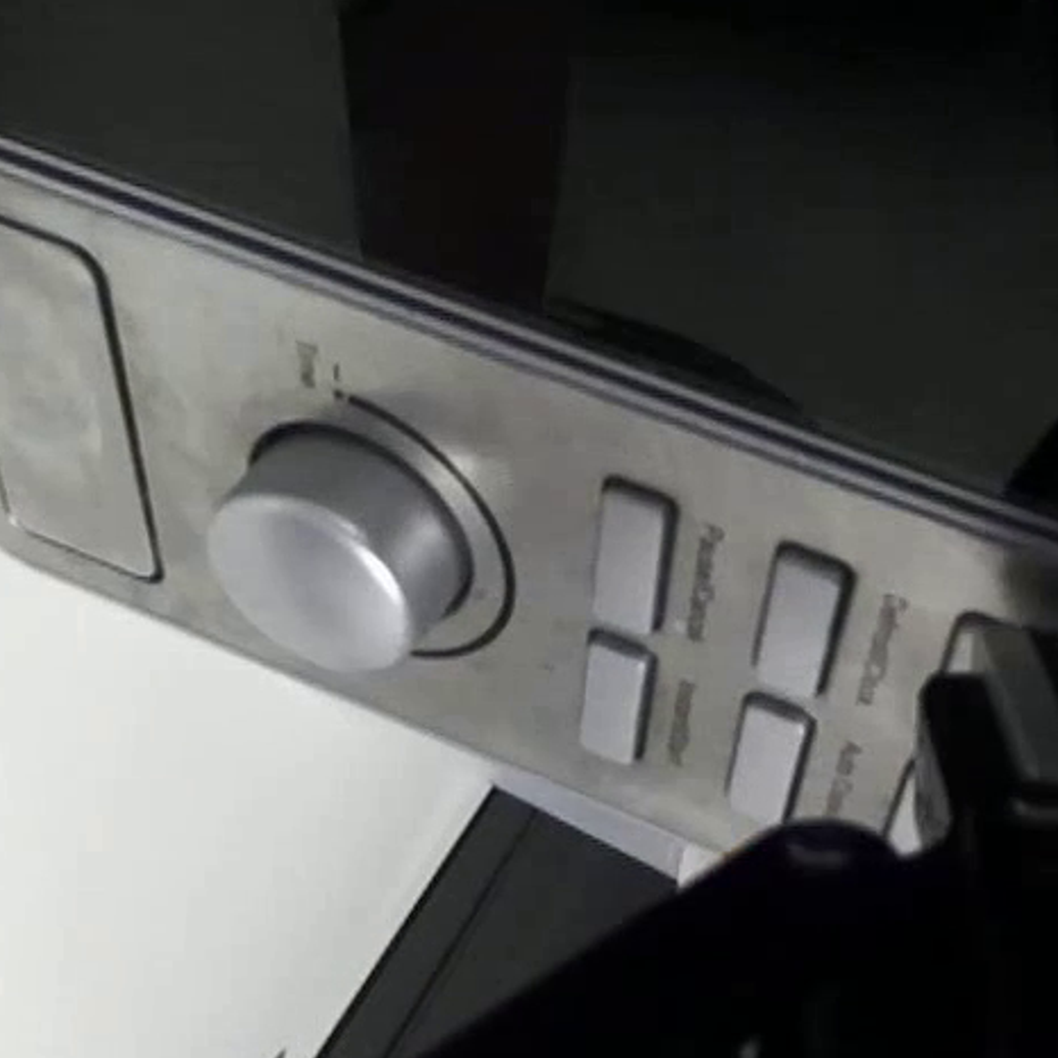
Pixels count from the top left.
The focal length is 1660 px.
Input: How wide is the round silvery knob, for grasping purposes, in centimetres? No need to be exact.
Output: 3 cm
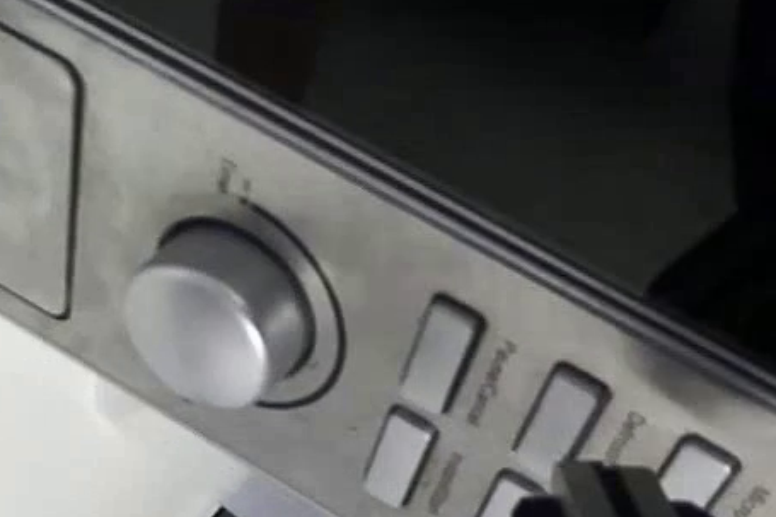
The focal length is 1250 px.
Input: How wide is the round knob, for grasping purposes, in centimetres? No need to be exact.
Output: 3 cm
